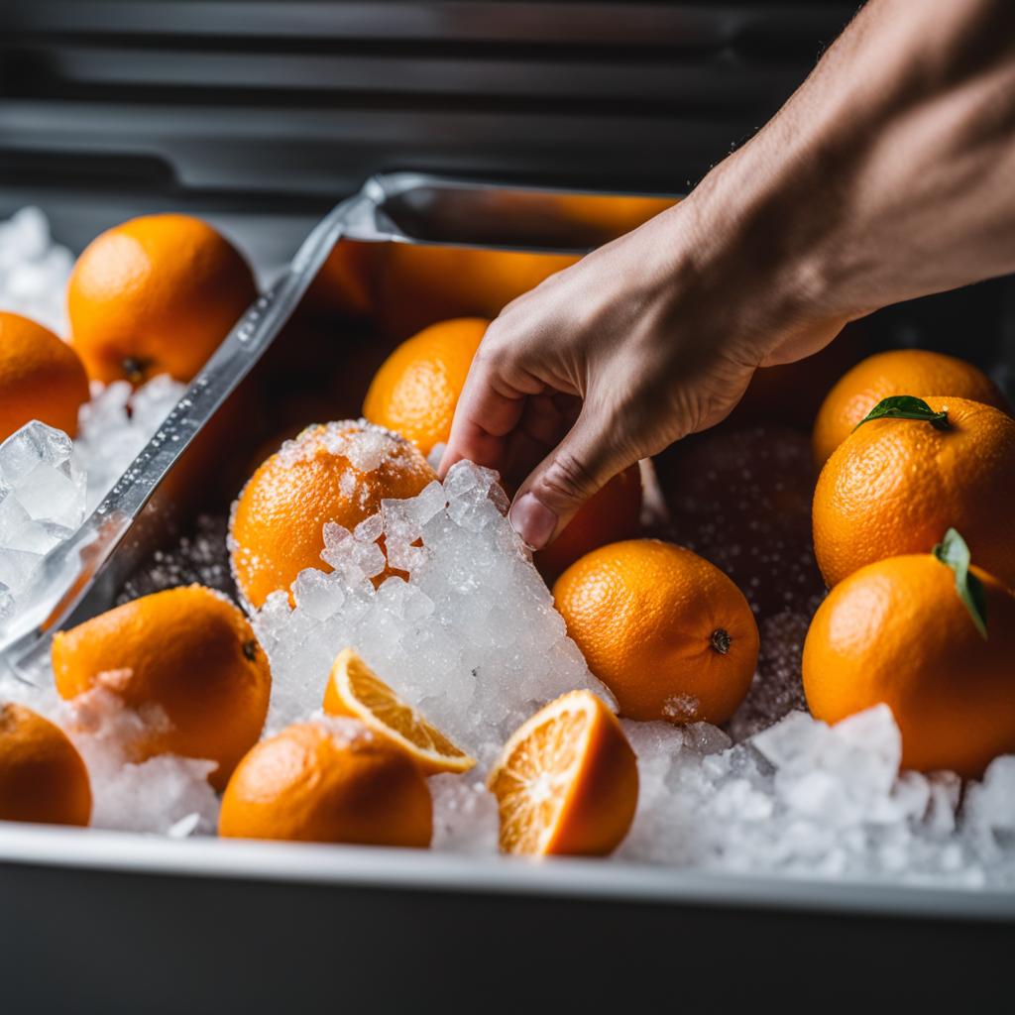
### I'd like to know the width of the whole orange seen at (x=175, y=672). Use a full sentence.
The width of the whole orange seen at (x=175, y=672) is 0.075 meters.

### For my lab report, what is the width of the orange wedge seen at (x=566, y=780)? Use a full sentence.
The width of the orange wedge seen at (x=566, y=780) is 0.047 meters.

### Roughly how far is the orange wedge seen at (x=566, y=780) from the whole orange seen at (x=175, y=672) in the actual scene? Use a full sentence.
The orange wedge seen at (x=566, y=780) and the whole orange seen at (x=175, y=672) are 0.138 meters apart.

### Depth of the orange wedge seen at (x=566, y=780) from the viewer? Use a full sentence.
The camera sees the orange wedge seen at (x=566, y=780) at a depth of 0.539 meters.

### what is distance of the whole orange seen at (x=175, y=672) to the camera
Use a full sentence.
The whole orange seen at (x=175, y=672) lies at roughly 0.564 meters from the camera.

